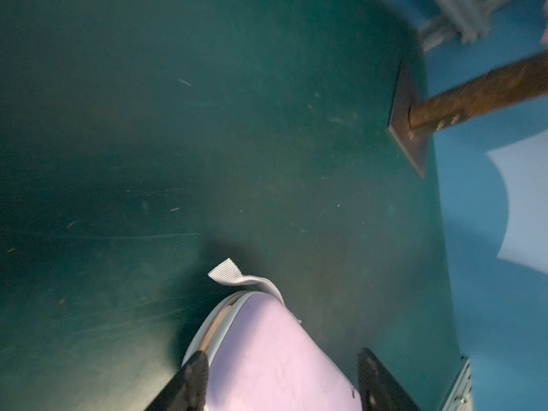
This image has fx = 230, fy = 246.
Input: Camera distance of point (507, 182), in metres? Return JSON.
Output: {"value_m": 0.436}
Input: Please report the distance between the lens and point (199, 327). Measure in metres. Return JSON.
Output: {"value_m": 0.165}
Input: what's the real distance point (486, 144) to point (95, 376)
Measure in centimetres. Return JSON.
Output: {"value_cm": 65.2}
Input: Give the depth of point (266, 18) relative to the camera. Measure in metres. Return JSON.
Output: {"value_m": 0.227}
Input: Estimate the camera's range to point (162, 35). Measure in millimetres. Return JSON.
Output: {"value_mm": 169}
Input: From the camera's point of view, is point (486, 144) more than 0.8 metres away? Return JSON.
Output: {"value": false}
